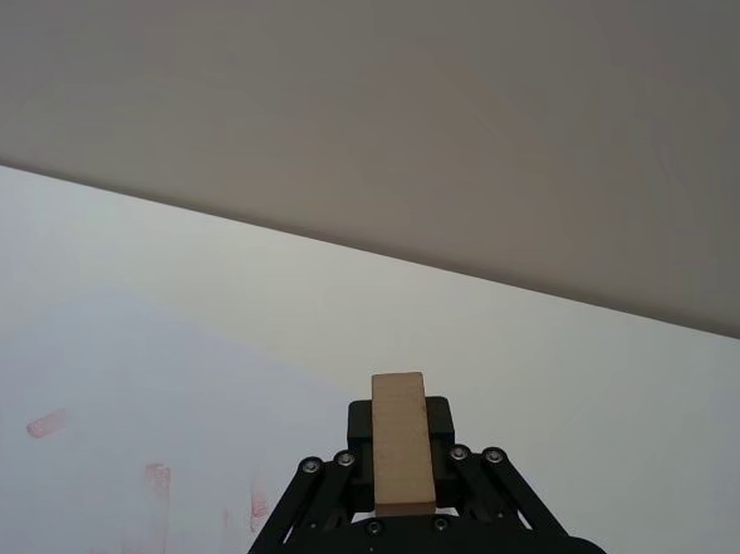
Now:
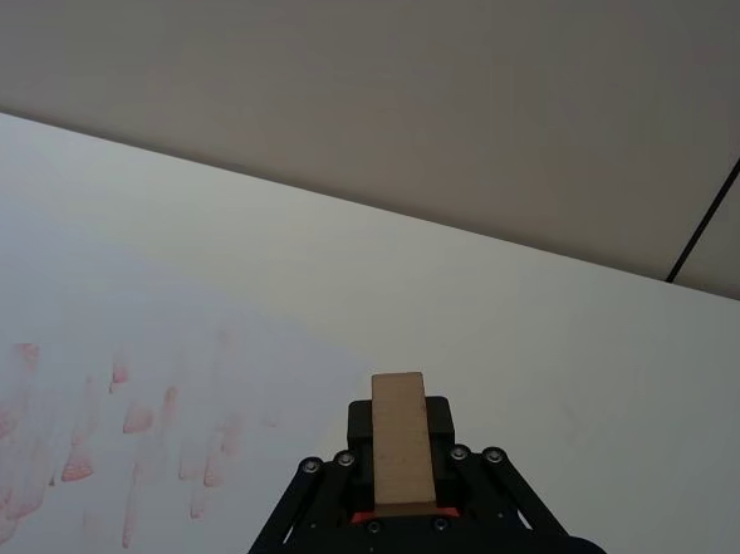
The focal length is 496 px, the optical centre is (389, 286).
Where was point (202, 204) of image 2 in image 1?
[301, 287]
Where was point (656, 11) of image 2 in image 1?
out of view
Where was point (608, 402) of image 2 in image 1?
out of view
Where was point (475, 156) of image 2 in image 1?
[600, 230]
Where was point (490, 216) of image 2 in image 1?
[614, 293]
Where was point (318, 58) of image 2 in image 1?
[424, 131]
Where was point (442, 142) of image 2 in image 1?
[562, 215]
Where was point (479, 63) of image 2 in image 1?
[610, 132]
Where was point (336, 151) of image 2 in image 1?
[439, 225]
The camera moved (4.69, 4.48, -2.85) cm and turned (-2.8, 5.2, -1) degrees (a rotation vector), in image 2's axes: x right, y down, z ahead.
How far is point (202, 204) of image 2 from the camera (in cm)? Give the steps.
Same point in image 1: (301, 287)
Lens distortion: small
Corrected for the turn = (301, 287) rotated by (2.8, -5.2, 1) degrees = (254, 261)
Shift in y = 261 − 204 = 57 px
Pixels from centre = 261 − 286 = -25 px
Depth = (focal length × move down − pixels from centre × move ahead) / shift = (496 × 4.48 − (-25) × (-2.85)) / 57 = (2222.08 − 71.25) / 57 = 2150.83 / 57 = 37.7 cm
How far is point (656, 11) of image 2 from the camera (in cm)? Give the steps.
Same point in image 1: out of view, so can't triangulate
Estimated depth ≈ 28.8 cm
